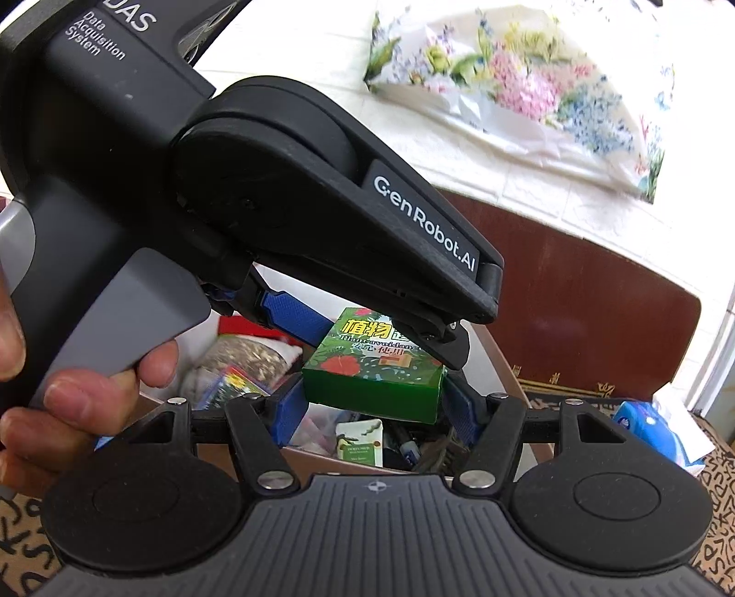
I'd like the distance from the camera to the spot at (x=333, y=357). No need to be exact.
13 cm

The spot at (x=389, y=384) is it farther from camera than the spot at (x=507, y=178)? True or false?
false

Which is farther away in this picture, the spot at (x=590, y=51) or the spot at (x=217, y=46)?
the spot at (x=217, y=46)

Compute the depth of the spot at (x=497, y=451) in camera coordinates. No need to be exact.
7 cm

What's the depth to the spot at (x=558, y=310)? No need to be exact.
44 cm

